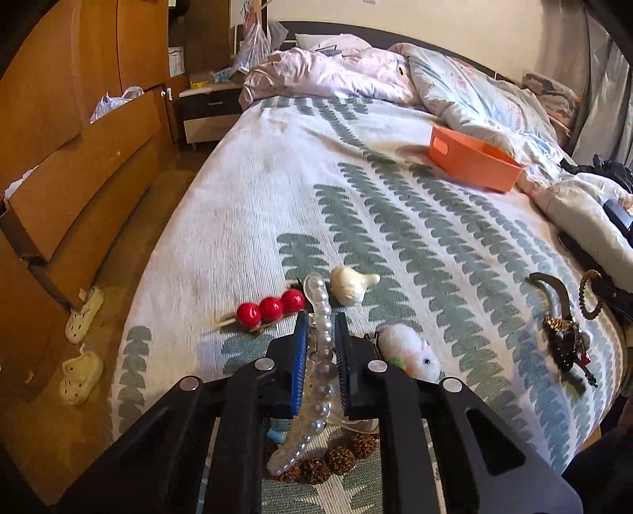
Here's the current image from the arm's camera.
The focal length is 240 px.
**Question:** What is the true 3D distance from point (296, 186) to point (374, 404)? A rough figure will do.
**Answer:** They're about 30cm apart.

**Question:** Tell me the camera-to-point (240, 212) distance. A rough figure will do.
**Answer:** Close to 28cm.

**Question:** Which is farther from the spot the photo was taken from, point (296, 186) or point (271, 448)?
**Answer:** point (296, 186)

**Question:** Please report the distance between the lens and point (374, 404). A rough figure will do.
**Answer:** Its depth is about 6cm.

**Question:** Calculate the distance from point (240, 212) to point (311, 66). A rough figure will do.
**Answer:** The distance is about 78cm.

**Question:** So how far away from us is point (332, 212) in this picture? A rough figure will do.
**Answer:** Looks like 30cm.

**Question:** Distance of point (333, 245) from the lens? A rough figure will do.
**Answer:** Depth: 26cm.

